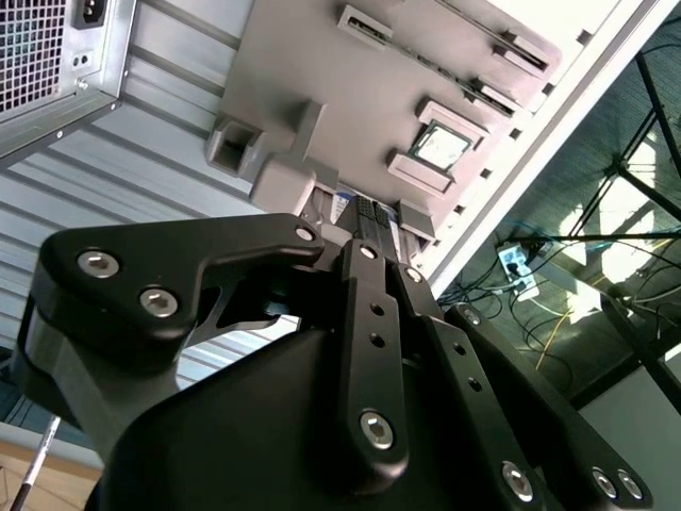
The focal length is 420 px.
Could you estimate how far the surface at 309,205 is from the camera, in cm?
31.0 cm
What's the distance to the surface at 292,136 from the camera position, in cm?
35.0 cm
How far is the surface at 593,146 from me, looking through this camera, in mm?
1183 mm
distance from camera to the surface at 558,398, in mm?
99 mm
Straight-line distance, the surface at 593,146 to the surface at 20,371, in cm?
139.1 cm
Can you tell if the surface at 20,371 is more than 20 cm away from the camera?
nope
